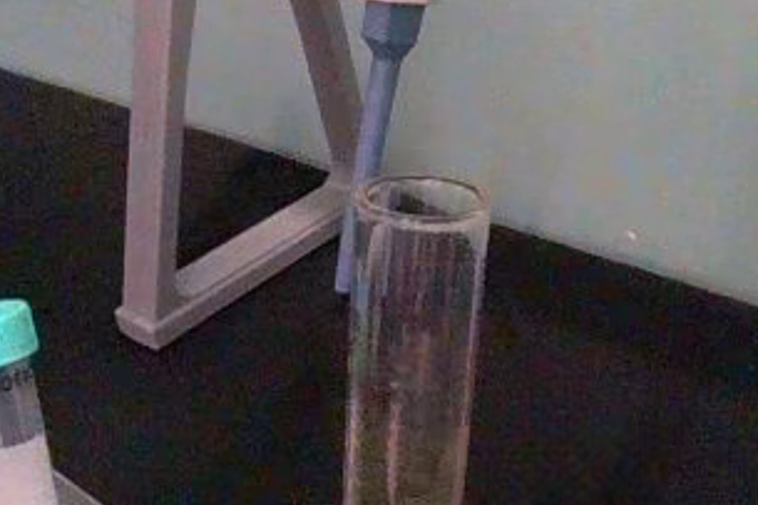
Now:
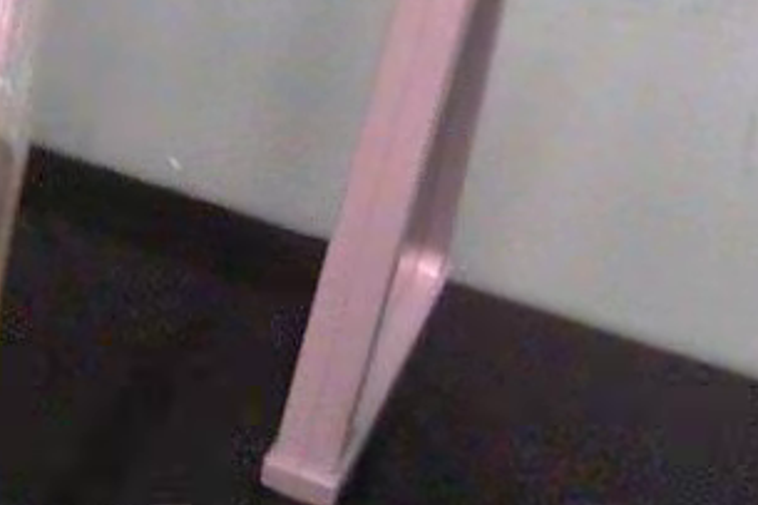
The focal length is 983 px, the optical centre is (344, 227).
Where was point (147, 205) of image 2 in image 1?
[607, 286]
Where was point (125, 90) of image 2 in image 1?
[577, 162]
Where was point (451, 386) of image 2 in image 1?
out of view
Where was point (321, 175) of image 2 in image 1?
out of view
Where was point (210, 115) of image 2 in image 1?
[672, 186]
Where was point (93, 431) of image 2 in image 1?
out of view
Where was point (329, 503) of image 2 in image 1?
out of view
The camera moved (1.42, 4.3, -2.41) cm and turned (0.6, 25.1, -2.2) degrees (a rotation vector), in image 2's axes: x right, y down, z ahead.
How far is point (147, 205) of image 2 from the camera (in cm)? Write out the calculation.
Same point in image 1: (607, 286)
Lens distortion: small
Without the rotation = (607, 286) rotated by (-0.6, -25.1, 2.2) degrees = (166, 297)
Shift in y = 297 - 205 = 92 px
Pixels from centre = 297 - 227 = 70 px
Depth = (focal length × move down - pixels from centre × move ahead) / shift = (983 × 4.3 - 70 × (-2.41)) / 92 = (4226.9 - (-168.7)) / 92 = 4395.6 / 92 = 47.8 cm
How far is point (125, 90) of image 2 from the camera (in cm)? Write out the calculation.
Same point in image 1: (577, 162)
Lens distortion: small
Without the rotation = (577, 162) rotated by (-0.6, -25.1, 2.2) degrees = (141, 173)
Shift in y = 173 - 90 = 83 px
Pixels from centre = 173 - 227 = -54 px
Depth = (focal length × move down - pixels from centre × move ahead) / shift = (983 × 4.3 - (-54) × (-2.41)) / 83 = (4226.9 - 130.14) / 83 = 4096.76 / 83 = 49.4 cm
